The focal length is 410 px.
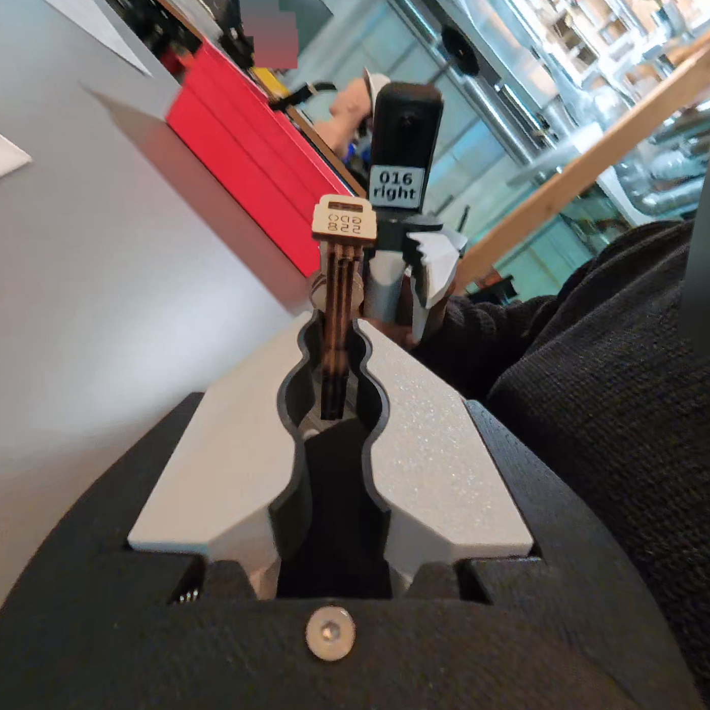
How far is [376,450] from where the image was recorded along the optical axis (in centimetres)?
8.1

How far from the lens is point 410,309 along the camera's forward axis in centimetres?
30.0

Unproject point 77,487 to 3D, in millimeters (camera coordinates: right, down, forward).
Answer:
(-95, 45, 135)

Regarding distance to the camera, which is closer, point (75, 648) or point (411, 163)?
point (75, 648)

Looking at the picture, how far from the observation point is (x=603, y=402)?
0.234m

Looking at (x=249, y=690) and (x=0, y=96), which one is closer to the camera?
(x=249, y=690)

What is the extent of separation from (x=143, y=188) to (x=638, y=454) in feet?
1.243

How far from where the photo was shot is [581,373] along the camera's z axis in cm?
26.1

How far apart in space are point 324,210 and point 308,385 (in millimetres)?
48

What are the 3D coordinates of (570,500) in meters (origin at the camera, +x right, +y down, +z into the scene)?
(0.037, 0.026, 0.074)

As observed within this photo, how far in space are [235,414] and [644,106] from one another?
335.7cm

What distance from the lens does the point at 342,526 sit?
218mm

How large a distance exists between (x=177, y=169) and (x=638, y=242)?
0.432 metres

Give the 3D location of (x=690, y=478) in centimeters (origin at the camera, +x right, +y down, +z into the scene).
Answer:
(14.4, 5.3, 18.3)

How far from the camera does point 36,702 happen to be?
43 millimetres

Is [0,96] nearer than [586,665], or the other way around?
[586,665]

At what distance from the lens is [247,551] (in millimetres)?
65

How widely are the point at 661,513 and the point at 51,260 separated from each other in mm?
302

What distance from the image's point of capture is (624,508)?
0.193 m

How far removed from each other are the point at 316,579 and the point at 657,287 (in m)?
0.273

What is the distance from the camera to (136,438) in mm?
166
